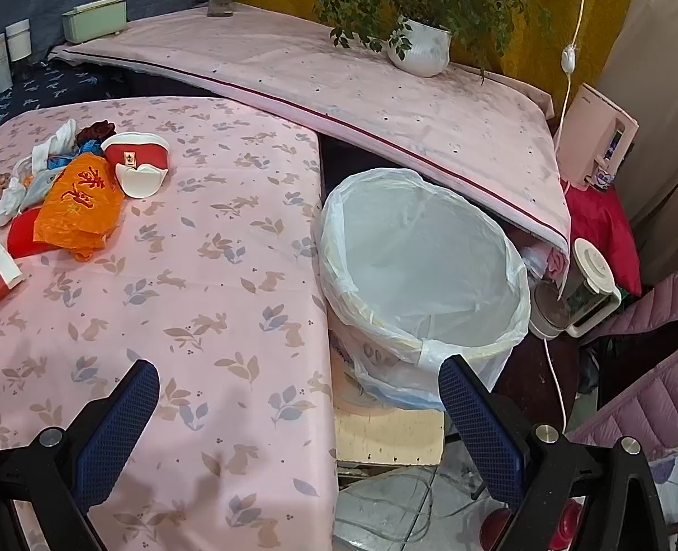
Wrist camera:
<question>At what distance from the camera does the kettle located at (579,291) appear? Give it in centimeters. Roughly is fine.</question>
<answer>63 cm</answer>
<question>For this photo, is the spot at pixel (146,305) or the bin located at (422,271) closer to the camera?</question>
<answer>the spot at pixel (146,305)</answer>
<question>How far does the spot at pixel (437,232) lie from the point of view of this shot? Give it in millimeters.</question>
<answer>468 mm</answer>
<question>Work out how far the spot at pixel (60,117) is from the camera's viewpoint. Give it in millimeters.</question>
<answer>435 mm</answer>
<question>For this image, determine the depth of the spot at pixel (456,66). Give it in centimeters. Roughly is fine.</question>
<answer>88 cm</answer>
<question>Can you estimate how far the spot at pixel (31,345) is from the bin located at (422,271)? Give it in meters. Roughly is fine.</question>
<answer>0.50 m</answer>
